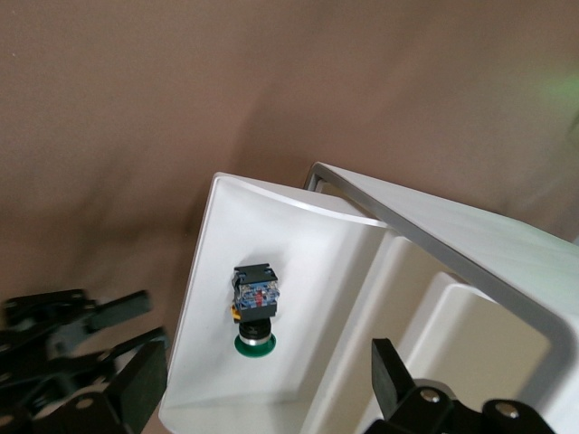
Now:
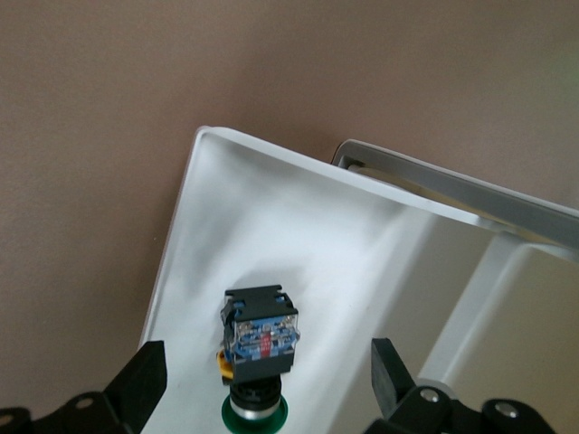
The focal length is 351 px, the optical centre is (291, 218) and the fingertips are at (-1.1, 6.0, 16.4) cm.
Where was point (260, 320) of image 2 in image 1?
[255, 284]
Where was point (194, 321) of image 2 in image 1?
[215, 287]
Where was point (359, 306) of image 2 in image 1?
[324, 276]
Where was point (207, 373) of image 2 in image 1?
[225, 319]
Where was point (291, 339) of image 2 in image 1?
[274, 295]
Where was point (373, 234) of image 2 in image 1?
[330, 229]
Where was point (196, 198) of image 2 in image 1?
[215, 216]
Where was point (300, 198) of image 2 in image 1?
[279, 211]
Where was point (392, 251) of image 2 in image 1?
[343, 240]
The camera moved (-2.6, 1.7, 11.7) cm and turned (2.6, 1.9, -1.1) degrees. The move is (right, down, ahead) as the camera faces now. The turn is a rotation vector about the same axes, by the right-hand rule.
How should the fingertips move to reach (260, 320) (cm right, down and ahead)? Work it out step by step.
In image 1: (255, 284)
Lens distortion: small
With the camera's turn undone = (255, 284) rotated by (-2.6, -1.9, 1.1) degrees = (241, 300)
Parallax in y = 300 - 320 = -20 px
Pixels from centre = 300 - 218 = 82 px
Depth = (focal length · move down - pixels from centre · move ahead) / parallax = (351 · 1.7 - 82 · 11.7) / (-20) = (596.7 - 959.4) / (-20) = -362.7 / (-20) = 18.1 cm
Right of the camera = (x - centre x) · depth / focal length = (260 - 291) · 18.1 / 351 = -1.6 cm
Down from the camera = (y - centre y) · depth / focal length = (320 - 218) · 18.1 / 351 = 5.3 cm
From the fingertips = (right, down, depth) - fingertips = (-1.6, 5.3, 18.1) - (-1.1, 6.0, 16.4) = (-0.5, -0.7, 1.7) cm
Would closing now pinch that exact spot? no
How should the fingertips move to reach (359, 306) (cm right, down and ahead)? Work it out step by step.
In image 1: (324, 276)
Lens distortion: small
With the camera's turn undone = (324, 276) rotated by (-2.6, -1.9, 1.1) degrees = (311, 293)
Parallax in x = 311 - 359 = -48 px
Pixels from centre = 311 - 291 = 20 px
Depth = (focal length · move right - pixels from centre · move ahead) / parallax = (351 · (-2.6) - 20 · 11.7) / (-48) = (-912.6 - 234) / (-48) = -1146.6 / (-48) = 23.9 cm
Right of the camera = (x - centre x) · depth / focal length = (359 - 291) · 23.9 / 351 = 4.6 cm
Down from the camera = (y - centre y) · depth / focal length = (306 - 218) · 23.9 / 351 = 6.0 cm
From the fingertips = (right, down, depth) - fingertips = (4.6, 6.0, 23.9) - (-1.1, 6.0, 16.4) = (5.7, 0.0, 7.5) cm
Would closing now pinch that exact spot? no
